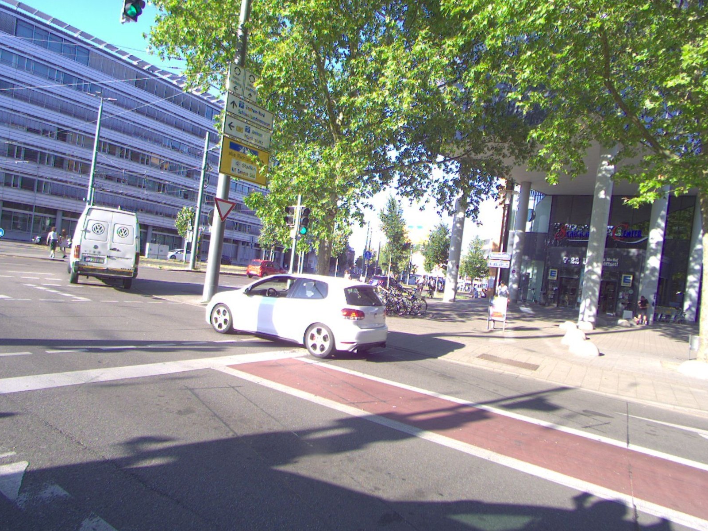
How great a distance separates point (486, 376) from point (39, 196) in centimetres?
6063

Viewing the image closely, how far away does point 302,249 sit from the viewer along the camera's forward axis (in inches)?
697

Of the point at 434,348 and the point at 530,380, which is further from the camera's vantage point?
the point at 434,348

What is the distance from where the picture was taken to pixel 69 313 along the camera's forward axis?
29.8ft

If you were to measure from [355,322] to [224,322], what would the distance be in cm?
315

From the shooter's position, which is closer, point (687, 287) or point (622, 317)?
point (622, 317)

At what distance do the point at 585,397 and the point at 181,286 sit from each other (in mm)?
17017

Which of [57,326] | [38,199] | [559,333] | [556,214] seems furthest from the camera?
[38,199]

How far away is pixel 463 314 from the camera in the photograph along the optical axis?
22.5m

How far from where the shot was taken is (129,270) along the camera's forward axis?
14.5 metres

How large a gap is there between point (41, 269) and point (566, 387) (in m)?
20.4

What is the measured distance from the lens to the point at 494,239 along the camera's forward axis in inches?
1559

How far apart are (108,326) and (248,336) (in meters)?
2.65

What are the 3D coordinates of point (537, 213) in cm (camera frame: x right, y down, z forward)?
(1682, -461, 4024)

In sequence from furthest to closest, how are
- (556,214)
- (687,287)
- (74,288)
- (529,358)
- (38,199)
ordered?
1. (38,199)
2. (556,214)
3. (687,287)
4. (74,288)
5. (529,358)

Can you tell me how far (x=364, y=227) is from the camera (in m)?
16.7

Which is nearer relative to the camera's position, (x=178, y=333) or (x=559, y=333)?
(x=178, y=333)

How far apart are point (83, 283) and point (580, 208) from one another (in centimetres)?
4089

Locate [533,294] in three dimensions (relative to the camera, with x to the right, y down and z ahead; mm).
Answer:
(16378, 2521, 39913)

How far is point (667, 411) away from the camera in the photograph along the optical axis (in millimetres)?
7191

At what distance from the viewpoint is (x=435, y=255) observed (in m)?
45.4

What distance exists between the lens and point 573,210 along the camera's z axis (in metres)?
39.5

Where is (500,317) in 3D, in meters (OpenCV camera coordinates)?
(5.64, 1.91, 16.83)
